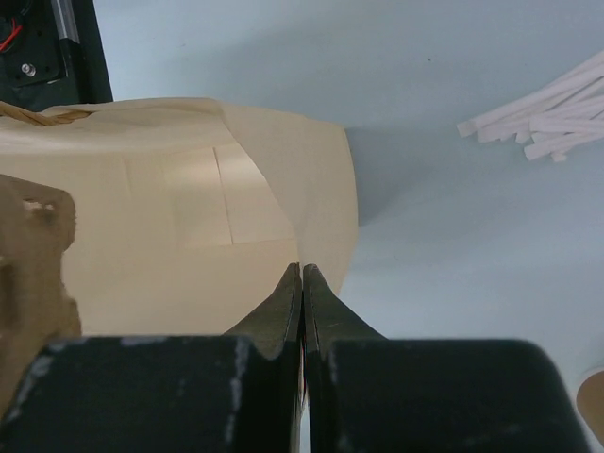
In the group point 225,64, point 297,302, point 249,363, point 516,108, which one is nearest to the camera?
point 249,363

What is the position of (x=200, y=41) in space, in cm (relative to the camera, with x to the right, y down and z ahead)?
(-11.4, -20.4, 39.6)

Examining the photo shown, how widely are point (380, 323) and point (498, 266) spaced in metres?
0.134

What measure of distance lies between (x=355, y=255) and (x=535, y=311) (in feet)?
0.626

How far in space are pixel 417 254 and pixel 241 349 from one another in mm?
369

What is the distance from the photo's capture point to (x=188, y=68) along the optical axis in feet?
1.318

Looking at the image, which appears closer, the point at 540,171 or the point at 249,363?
the point at 249,363

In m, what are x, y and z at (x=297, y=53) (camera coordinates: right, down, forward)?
(-0.009, -0.183, 0.382)

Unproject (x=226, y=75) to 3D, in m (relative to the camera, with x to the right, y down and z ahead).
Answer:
(-0.086, -0.166, 0.396)

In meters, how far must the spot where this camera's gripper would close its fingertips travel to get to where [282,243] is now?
0.246

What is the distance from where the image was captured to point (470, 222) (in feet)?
1.222

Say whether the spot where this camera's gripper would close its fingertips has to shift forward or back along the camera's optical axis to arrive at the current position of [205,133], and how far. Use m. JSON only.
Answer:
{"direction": "forward", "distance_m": 0.198}

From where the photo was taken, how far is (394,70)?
0.369 metres

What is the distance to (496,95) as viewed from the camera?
357 mm

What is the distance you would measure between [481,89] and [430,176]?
3.81 inches

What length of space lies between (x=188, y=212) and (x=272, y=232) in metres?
0.092

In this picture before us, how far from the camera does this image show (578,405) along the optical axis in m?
0.365

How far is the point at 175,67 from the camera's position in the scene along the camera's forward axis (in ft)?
1.325

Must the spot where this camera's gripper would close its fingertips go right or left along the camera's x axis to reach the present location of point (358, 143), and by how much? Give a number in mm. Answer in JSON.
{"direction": "right", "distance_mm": 55}

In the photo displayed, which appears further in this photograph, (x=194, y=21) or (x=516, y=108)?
(x=194, y=21)

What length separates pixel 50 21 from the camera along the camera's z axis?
1.351 feet

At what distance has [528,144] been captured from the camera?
356 millimetres

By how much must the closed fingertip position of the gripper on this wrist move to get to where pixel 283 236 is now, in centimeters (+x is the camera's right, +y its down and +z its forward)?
(-2.3, -0.9, 24.4)

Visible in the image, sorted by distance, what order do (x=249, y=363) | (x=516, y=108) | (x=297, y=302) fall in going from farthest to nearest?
(x=516, y=108) → (x=297, y=302) → (x=249, y=363)

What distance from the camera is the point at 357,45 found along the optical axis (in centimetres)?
37.2

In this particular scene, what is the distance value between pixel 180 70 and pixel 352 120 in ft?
0.647

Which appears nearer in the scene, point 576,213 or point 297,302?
point 297,302
